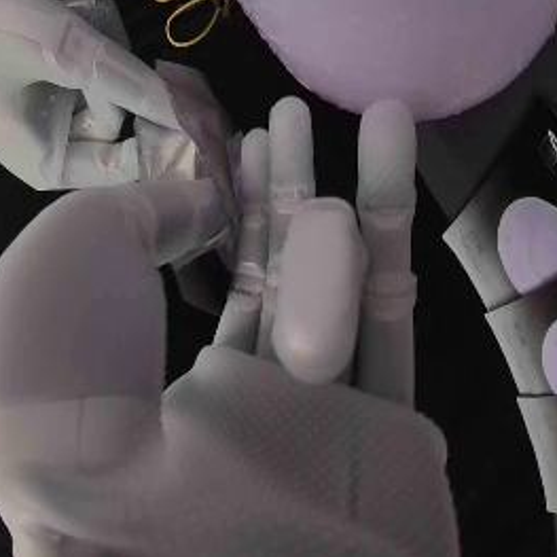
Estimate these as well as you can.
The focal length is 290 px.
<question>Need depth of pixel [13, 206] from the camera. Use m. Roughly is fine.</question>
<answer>About 0.70 m from the camera.</answer>
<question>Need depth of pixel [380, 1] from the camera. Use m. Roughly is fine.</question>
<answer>About 0.06 m from the camera.</answer>
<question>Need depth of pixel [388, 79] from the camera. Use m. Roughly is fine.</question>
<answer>About 0.09 m from the camera.</answer>
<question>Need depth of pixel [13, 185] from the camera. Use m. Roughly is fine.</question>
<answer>About 0.72 m from the camera.</answer>
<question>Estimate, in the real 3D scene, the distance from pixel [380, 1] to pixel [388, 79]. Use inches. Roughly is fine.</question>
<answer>It comes to 1 in.</answer>
